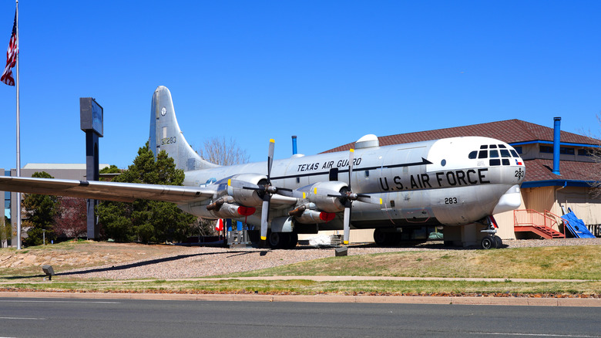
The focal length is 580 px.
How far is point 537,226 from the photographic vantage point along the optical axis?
3209cm

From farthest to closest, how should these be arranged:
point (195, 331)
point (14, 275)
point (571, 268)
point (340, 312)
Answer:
point (14, 275)
point (571, 268)
point (340, 312)
point (195, 331)

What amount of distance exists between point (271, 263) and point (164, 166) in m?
18.4

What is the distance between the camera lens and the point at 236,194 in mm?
27250

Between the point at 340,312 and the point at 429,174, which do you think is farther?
the point at 429,174

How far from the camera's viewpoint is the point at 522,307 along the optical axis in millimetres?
12180

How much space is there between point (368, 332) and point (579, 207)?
1191 inches

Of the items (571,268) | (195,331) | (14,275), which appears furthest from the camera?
(14,275)

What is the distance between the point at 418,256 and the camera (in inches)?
840

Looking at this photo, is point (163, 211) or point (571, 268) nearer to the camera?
point (571, 268)

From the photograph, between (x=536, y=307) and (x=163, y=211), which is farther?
(x=163, y=211)

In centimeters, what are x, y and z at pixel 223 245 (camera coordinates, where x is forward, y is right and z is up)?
(3797, -504, -494)

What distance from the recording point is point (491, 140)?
83.6 ft

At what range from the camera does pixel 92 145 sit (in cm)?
3662

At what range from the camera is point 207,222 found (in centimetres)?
6044

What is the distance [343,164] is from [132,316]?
61.6ft

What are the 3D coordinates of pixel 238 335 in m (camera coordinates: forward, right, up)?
(9.00, -0.96, -2.56)

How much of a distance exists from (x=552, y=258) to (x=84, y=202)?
47.2m

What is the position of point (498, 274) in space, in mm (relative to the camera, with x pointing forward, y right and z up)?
(18219, 6176, -3287)

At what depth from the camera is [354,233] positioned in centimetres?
4091

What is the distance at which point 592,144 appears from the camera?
137ft

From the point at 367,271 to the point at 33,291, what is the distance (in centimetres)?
1081

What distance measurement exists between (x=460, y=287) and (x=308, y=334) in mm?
7564
